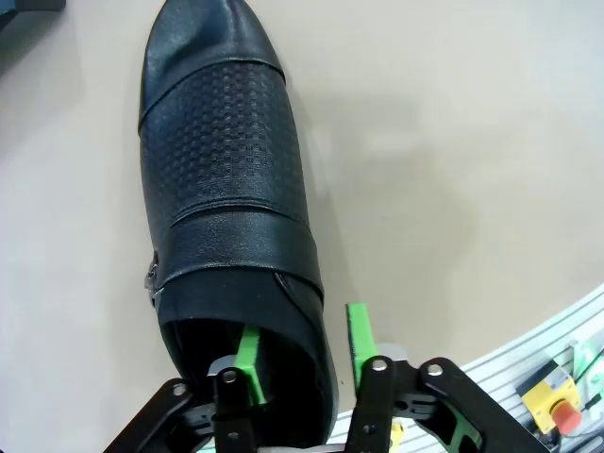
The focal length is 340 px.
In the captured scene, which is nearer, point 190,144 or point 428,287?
point 190,144

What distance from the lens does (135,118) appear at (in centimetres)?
19.1

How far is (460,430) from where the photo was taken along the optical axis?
80mm

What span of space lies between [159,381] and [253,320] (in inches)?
7.17

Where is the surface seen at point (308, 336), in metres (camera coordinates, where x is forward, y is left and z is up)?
(0.118, -0.002, -0.037)

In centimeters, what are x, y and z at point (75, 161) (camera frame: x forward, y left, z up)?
(19.7, 15.8, 4.9)

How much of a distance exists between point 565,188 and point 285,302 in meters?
0.22

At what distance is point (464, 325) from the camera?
0.22 metres

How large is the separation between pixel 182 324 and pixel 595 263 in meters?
0.30

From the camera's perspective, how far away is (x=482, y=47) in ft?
0.57

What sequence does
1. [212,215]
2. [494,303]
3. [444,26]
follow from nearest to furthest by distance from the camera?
1. [212,215]
2. [444,26]
3. [494,303]

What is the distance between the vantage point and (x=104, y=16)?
173 millimetres

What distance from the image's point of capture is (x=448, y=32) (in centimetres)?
17.4

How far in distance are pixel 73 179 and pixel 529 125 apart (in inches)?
12.31

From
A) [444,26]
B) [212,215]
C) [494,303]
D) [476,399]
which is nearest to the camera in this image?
[476,399]

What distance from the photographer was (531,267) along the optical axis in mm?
209

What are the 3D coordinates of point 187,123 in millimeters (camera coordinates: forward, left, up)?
(144, 53, 49)

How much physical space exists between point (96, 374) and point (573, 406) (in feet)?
1.85

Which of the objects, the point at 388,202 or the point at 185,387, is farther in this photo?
the point at 388,202

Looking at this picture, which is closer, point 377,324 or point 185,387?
point 185,387

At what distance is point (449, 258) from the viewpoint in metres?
0.21

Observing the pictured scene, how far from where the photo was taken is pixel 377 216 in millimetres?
203

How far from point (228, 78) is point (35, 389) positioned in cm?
35.5
